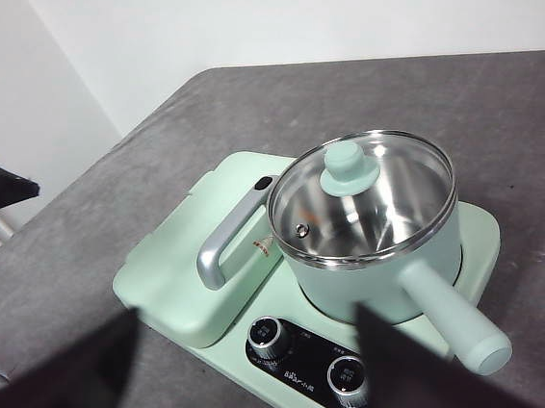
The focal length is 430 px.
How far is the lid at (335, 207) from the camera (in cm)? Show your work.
Real size ≈ 15.2 cm
Opposite edges: (273, 228), (452, 169)
Apparent size = √((452 − 273)² + (228 − 169)²) = 188 px
Distance from the camera = focal length × real size ÷ apparent size = 430 × 15.2 ÷ 188 = 34.8 cm
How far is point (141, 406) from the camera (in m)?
0.473
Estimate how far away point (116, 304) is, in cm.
60.7
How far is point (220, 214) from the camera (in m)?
0.510
